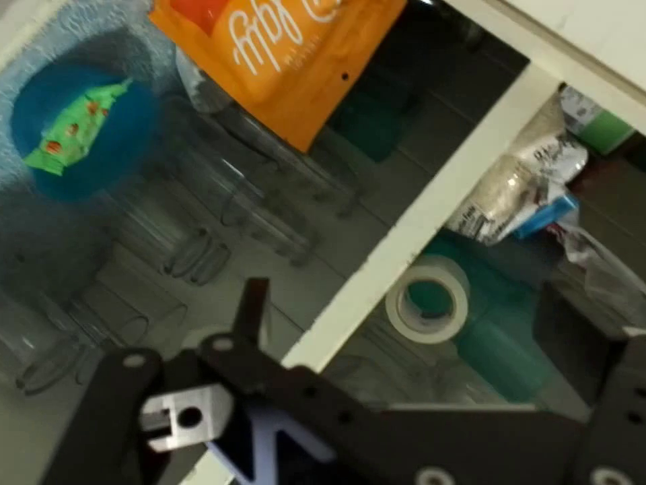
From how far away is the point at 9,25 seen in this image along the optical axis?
332 millimetres

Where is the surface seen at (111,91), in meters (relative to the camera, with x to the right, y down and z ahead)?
(-0.160, -0.114, 0.369)

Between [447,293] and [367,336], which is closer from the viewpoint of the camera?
[447,293]

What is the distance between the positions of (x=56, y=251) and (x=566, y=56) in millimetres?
511

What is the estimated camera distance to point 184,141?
530 millimetres

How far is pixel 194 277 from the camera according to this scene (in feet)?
1.874

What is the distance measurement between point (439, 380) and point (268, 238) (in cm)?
24.4

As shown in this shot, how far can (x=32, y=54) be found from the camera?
0.349m

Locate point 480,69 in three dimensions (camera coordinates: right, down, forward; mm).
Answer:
(181, -201, 578)

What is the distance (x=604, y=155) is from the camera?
46.7cm

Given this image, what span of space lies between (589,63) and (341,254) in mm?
338

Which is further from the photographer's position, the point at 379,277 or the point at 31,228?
the point at 31,228

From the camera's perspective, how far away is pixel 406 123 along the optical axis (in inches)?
22.37

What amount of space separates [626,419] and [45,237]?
53.6 cm

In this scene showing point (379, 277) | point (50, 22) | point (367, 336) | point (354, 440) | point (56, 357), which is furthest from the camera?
point (367, 336)

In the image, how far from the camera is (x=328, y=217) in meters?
0.574

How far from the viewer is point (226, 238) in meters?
0.569

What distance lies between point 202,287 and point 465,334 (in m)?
0.328

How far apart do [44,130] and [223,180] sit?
0.697ft

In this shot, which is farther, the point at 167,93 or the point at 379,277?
the point at 167,93

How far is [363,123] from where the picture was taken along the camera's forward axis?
558 millimetres

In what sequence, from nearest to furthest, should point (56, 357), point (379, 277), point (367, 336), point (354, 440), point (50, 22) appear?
point (354, 440) → point (379, 277) → point (50, 22) → point (56, 357) → point (367, 336)

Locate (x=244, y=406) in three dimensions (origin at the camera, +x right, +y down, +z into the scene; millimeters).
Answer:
(-16, 33, 98)
